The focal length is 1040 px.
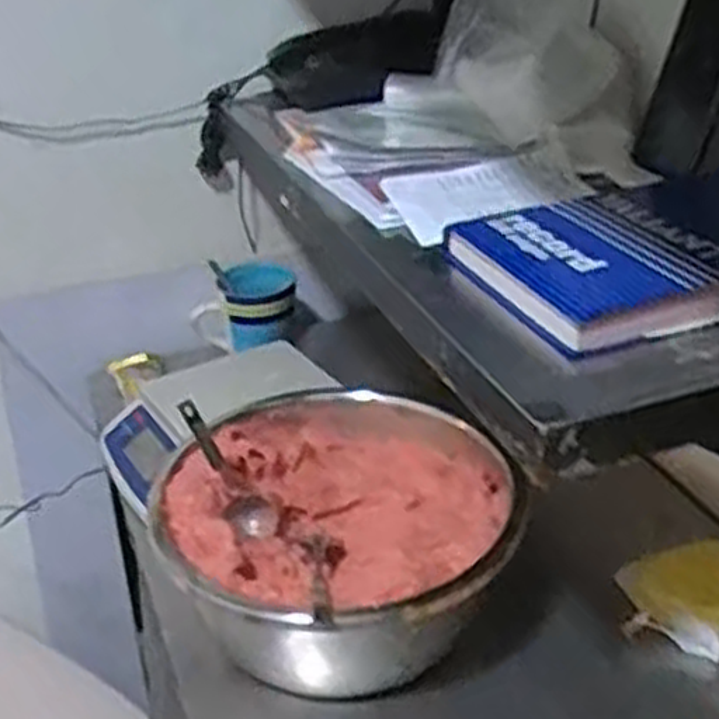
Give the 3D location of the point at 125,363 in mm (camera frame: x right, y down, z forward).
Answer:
(-265, 4, 1177)

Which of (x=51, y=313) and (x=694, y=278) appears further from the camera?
(x=51, y=313)

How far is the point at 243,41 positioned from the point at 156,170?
1.176ft

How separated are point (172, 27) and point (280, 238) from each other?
1.119 feet

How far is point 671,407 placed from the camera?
579 mm

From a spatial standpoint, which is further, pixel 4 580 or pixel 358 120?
pixel 4 580

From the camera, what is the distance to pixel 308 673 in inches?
29.98

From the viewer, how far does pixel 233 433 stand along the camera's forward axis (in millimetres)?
888

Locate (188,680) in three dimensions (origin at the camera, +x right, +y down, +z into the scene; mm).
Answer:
(-135, 254, 835)

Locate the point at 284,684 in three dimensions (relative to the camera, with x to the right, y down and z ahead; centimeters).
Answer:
(-5.5, 24.0, 77.6)

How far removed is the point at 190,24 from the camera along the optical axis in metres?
1.377

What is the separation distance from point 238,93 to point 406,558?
0.610m

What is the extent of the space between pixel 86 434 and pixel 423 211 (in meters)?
0.611

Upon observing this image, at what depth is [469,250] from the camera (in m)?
0.732

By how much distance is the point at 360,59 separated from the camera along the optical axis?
116.4 cm

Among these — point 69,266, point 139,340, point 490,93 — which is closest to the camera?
point 490,93

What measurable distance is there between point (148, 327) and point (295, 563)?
1.574 feet

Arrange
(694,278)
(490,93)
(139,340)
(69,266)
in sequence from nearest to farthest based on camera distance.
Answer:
(694,278)
(490,93)
(139,340)
(69,266)

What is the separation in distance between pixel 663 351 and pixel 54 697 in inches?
33.68

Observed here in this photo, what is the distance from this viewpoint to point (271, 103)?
45.87 inches

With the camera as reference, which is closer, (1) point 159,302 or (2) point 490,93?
(2) point 490,93

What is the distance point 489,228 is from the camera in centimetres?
73.1

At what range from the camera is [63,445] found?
125.8cm
